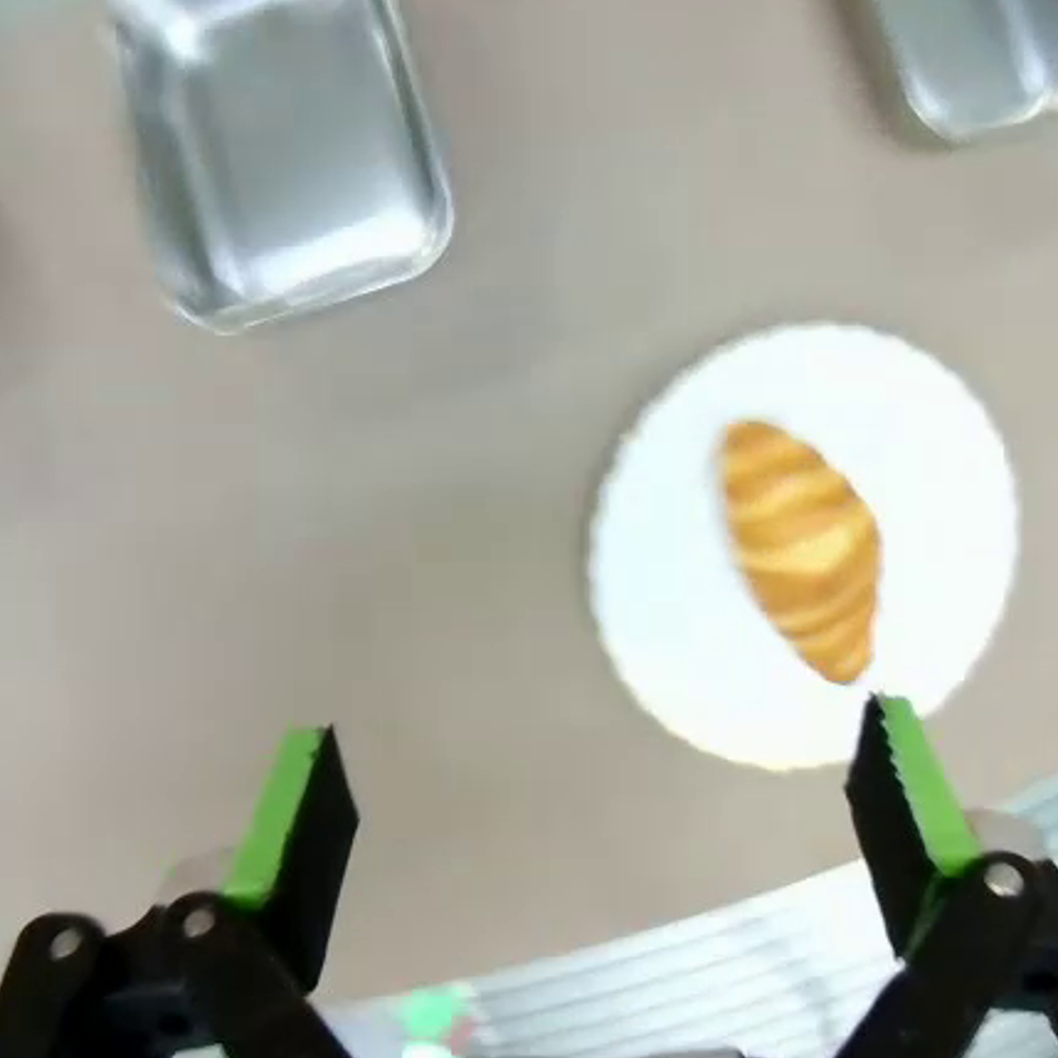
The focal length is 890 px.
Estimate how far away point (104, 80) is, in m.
0.386
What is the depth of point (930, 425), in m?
0.418
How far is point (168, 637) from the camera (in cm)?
42.9
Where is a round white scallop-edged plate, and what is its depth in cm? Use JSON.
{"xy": [691, 644], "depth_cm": 43.2}
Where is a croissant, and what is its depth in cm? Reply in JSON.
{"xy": [807, 538], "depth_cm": 39.1}
